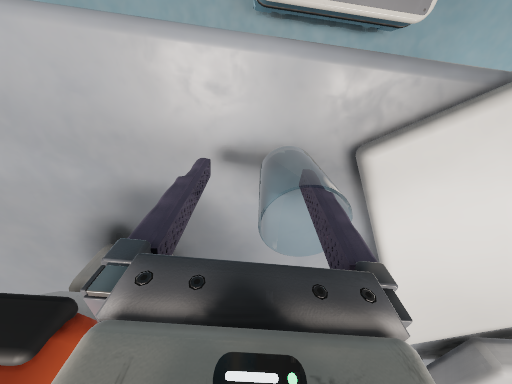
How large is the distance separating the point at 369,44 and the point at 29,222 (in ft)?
3.783

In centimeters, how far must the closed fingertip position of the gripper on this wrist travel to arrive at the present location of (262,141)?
4.2

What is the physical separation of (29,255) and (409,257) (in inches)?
21.63

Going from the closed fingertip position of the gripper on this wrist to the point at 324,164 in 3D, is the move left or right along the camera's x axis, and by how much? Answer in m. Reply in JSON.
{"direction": "right", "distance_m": 0.075}

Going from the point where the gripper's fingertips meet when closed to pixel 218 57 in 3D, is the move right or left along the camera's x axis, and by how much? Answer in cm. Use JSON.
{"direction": "left", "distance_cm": 3.1}

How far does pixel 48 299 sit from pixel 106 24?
0.638 feet

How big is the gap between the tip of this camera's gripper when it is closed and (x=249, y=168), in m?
0.041

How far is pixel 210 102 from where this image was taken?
6.78 inches

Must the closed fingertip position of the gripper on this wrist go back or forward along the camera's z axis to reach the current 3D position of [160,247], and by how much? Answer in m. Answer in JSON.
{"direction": "back", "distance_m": 0.089}

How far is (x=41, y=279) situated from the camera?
31.3 centimetres

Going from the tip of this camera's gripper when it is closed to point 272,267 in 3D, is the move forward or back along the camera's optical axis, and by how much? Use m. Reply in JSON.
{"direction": "back", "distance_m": 0.106}

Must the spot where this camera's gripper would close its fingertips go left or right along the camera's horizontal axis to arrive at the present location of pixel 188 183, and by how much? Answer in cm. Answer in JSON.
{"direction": "left", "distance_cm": 4.4}

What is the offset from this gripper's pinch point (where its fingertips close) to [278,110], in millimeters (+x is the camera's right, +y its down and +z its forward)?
(21, -59, 8)

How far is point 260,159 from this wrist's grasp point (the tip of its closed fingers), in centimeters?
3.9

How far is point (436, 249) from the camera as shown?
23.9cm

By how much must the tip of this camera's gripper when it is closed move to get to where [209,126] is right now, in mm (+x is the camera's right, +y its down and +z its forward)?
(-46, -47, 16)

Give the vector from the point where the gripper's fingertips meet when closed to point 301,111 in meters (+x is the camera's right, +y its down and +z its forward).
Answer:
(0.043, -0.059, 0.009)

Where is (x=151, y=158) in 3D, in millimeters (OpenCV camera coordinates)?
(-113, -36, 201)

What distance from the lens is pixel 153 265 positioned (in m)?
0.057

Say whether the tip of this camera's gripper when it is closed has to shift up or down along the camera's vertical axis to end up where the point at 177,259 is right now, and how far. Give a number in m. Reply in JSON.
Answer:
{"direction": "down", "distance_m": 0.040}
